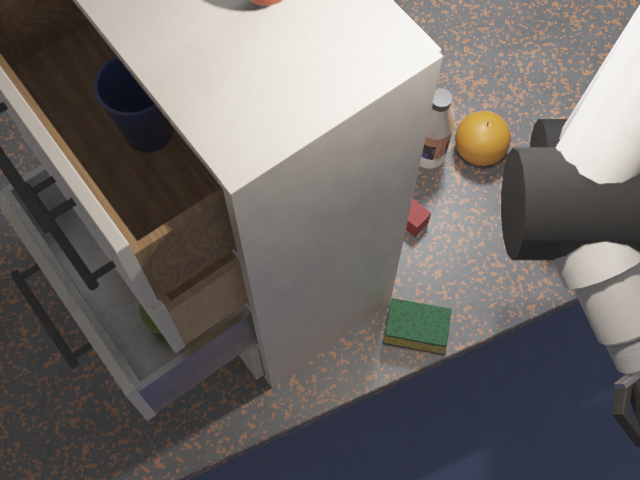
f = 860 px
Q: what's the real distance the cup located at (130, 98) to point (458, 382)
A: 1227 millimeters.
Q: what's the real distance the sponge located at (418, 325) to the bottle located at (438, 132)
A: 275 millimeters.
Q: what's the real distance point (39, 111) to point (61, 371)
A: 570 millimeters.
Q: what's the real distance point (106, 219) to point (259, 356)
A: 481 millimeters.
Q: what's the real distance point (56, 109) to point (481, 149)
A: 656 millimeters.
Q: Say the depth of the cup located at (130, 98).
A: 821 millimeters.
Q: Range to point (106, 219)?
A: 660 millimeters.
